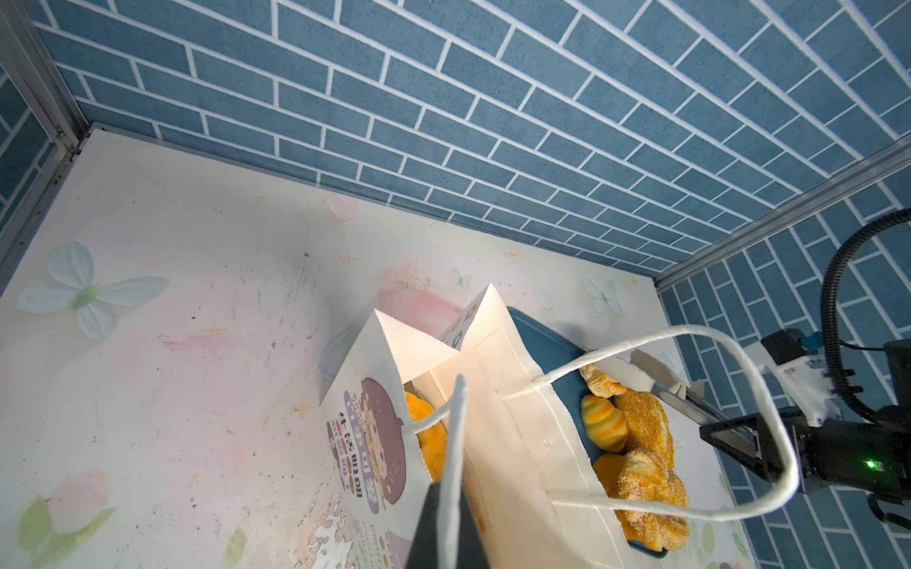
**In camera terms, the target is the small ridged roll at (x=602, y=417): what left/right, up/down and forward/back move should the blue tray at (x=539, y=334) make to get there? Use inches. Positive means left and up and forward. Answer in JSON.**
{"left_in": -3.1, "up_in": -4.7, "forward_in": -3.2}

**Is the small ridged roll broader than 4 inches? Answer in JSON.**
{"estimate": false}

